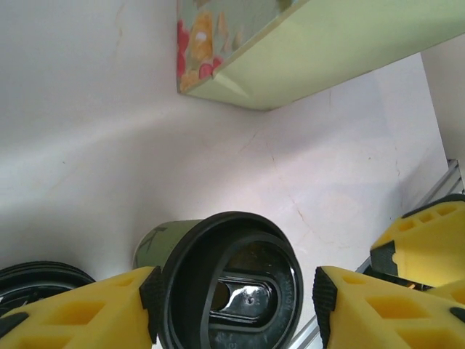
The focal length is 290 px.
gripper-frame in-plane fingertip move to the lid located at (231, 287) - 0.3 cm to the left; 3.8 cm down
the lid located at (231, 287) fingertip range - 4.9 cm
